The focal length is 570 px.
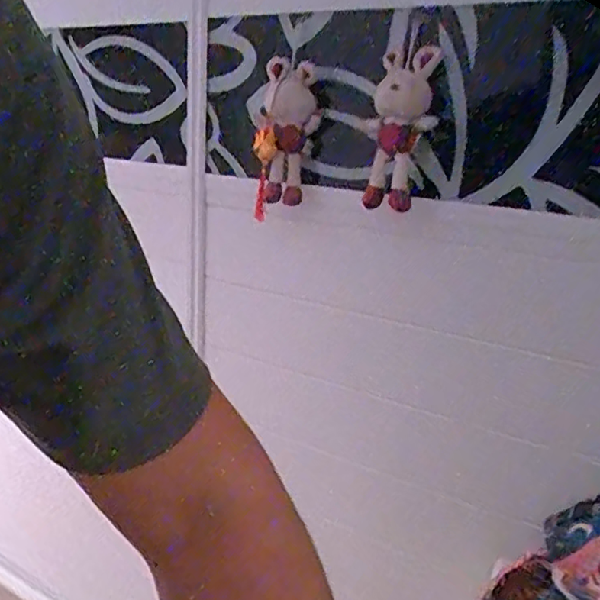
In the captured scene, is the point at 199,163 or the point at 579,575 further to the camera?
the point at 199,163

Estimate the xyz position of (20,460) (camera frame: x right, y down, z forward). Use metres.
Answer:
(-0.868, 0.500, 1.782)

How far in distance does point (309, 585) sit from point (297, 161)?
62.8cm

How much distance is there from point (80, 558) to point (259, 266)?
123.5 cm

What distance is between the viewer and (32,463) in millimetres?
1780

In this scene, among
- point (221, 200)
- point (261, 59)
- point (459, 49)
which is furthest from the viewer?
point (221, 200)

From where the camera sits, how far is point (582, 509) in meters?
0.796

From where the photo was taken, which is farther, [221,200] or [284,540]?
[221,200]

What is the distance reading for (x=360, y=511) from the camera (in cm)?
100.8

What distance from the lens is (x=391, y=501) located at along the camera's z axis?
0.986 metres

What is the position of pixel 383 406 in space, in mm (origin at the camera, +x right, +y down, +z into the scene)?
(136, 174, 934)

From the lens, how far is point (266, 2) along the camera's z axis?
2.655 ft

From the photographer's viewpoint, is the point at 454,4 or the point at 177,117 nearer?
the point at 454,4

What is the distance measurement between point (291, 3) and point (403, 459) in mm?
725

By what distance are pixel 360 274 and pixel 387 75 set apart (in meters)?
0.293

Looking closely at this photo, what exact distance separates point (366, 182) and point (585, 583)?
56.3 centimetres

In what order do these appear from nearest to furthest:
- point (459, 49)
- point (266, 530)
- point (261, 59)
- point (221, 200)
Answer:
1. point (266, 530)
2. point (459, 49)
3. point (261, 59)
4. point (221, 200)

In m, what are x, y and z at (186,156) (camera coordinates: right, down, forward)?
(-0.196, -0.248, 0.988)

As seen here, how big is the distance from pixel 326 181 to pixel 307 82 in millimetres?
152

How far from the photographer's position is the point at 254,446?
0.325 metres

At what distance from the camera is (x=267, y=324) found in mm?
1004

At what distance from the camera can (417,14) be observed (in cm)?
67.3

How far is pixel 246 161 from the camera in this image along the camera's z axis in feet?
2.893
